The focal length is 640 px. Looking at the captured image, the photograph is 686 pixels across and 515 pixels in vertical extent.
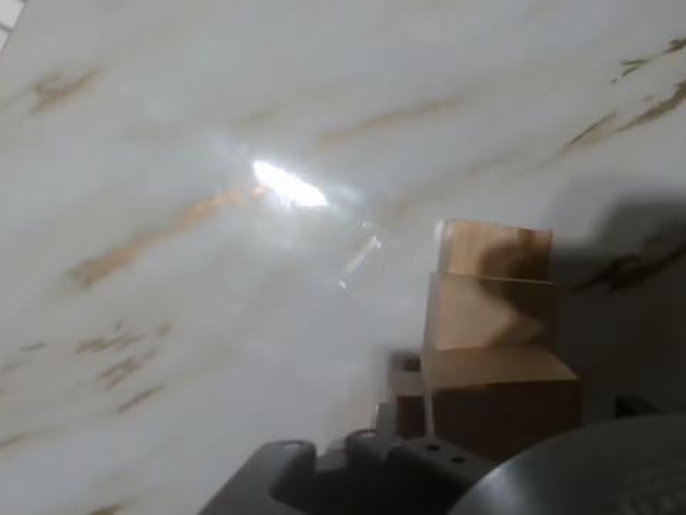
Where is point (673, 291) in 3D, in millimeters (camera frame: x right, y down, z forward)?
(187, 19, 352)

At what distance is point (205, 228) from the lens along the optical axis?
1.189 feet

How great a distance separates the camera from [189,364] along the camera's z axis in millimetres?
368

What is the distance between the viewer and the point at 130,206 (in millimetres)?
364

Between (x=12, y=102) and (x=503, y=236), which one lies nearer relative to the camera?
(x=503, y=236)

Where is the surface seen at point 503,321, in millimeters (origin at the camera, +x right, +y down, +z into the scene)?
(66, 26, 260)

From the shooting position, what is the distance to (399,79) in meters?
0.352

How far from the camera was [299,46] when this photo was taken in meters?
0.354

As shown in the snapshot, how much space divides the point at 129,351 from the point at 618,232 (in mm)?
280

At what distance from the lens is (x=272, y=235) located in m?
0.361

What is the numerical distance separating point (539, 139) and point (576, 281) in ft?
0.269

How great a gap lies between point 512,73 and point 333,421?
0.713 ft

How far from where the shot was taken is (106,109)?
0.361 meters

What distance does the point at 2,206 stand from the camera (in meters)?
0.367

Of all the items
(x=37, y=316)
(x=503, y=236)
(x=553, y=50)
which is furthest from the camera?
(x=37, y=316)

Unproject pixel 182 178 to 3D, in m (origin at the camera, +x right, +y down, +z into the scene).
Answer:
(-0.087, -0.043, 0.361)

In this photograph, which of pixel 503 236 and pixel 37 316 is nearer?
pixel 503 236

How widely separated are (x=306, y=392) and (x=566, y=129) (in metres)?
0.206

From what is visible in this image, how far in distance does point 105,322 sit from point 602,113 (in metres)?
0.297

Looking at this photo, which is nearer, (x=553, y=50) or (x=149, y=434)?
(x=553, y=50)

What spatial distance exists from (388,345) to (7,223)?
217mm

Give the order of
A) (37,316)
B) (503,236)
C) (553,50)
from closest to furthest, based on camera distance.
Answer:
(503,236) < (553,50) < (37,316)

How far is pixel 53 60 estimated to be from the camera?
36.1 cm
